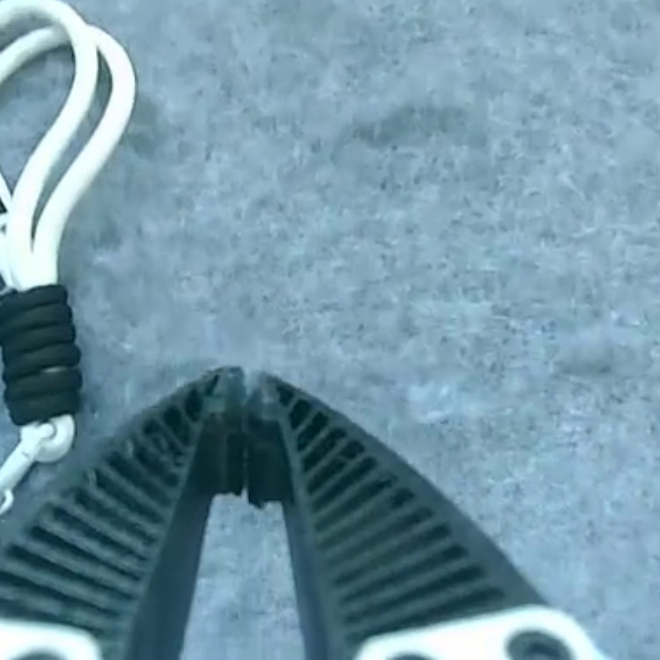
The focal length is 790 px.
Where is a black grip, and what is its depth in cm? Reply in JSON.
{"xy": [37, 347], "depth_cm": 18.0}
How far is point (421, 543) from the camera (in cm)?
9.1
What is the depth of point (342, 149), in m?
0.208
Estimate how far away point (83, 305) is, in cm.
19.4
